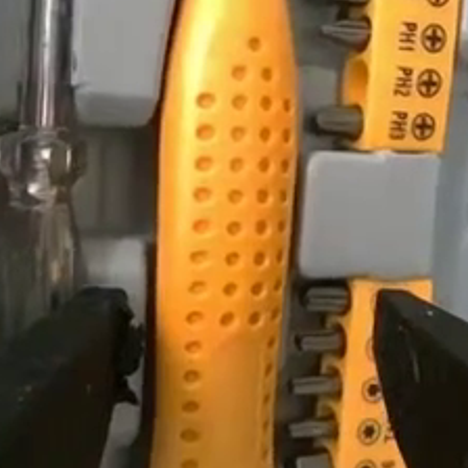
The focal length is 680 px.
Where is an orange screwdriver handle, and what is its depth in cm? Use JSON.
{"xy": [224, 237], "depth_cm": 9.9}
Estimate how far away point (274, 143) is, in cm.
10.0
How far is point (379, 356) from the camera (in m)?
0.10
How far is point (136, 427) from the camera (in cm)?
10.8
